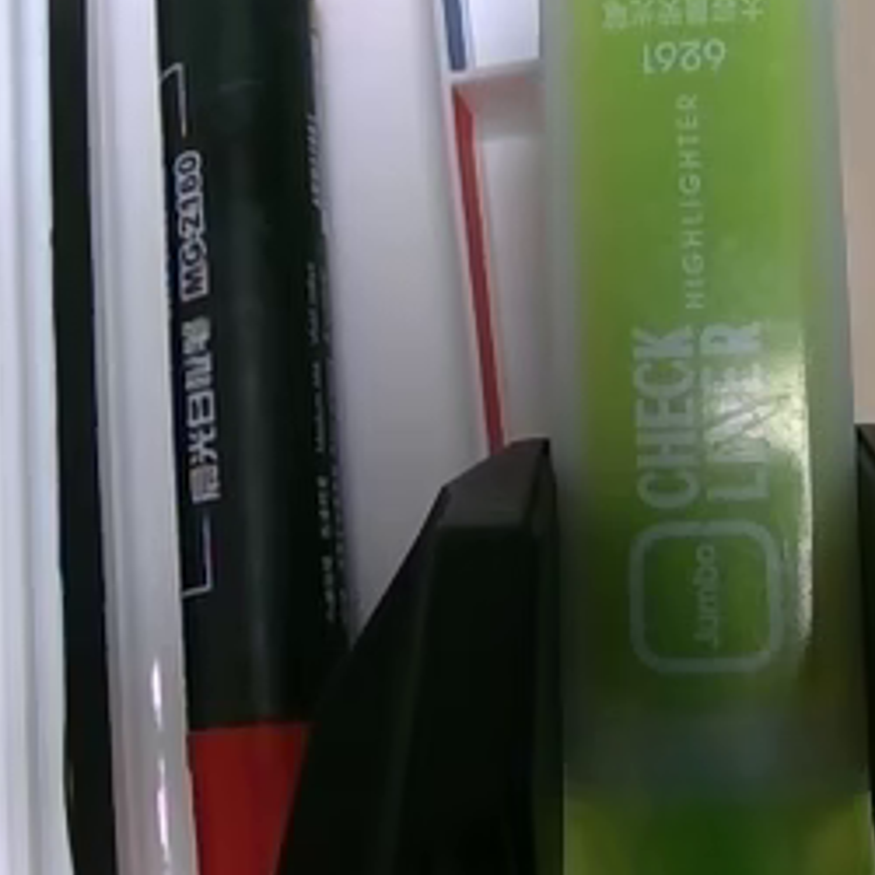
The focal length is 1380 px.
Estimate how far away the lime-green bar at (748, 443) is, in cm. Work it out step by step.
Physical size ≈ 2.3 cm
Opposite edges: (554, 458), (854, 436)
Apparent size = √((854 − 554)² + (458 − 436)²) = 301 px
Distance from the camera = focal length × physical size ÷ apparent size = 1380 × 2.3 ÷ 301 = 10.5 cm
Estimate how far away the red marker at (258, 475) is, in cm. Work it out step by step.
Physical size ≈ 1.7 cm
Opposite edges: (175, 479), (336, 472)
Apparent size = √((336 − 175)² + (479 − 472)²) = 161 px
Distance from the camera = focal length × physical size ÷ apparent size = 1380 × 1.7 ÷ 161 = 14.6 cm
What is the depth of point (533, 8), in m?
0.169
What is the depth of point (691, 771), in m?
0.102
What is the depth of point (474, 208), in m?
0.160
